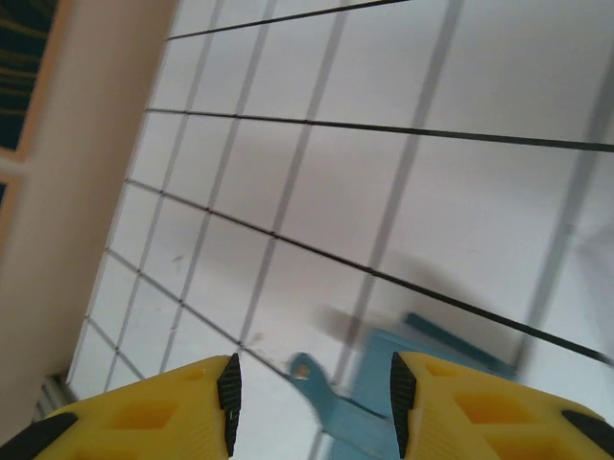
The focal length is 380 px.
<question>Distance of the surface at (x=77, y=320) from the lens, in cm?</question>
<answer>59.0</answer>
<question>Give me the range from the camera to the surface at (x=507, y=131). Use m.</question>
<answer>0.219</answer>
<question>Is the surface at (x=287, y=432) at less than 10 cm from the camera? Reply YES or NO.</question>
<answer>NO.</answer>
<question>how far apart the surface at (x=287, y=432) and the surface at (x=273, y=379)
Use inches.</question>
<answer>1.6</answer>
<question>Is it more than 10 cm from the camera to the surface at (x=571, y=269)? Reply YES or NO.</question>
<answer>YES.</answer>
